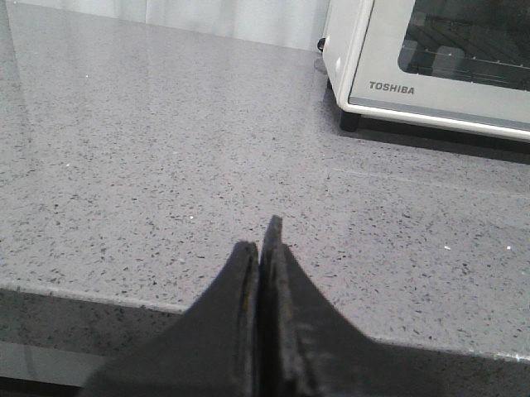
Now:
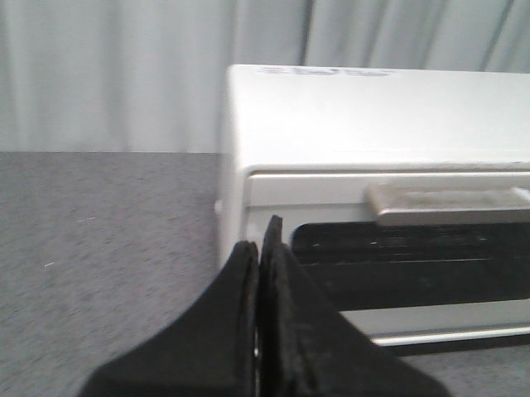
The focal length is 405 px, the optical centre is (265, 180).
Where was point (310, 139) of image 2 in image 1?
out of view
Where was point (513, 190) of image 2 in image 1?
out of view
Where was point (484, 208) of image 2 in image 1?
out of view
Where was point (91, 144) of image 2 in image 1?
[203, 24]
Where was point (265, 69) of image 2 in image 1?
out of view
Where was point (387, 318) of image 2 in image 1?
[482, 112]
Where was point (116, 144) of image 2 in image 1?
[224, 28]
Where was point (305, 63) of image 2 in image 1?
out of view
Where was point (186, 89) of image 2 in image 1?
out of view
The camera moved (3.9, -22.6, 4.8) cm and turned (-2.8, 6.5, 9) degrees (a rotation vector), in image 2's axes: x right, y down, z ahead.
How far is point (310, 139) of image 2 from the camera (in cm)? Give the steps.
Same point in image 1: out of view, so can't triangulate
Depth ≈ 26.7 cm
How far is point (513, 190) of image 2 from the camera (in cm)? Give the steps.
Same point in image 1: out of view, so can't triangulate
Depth ≈ 26.0 cm
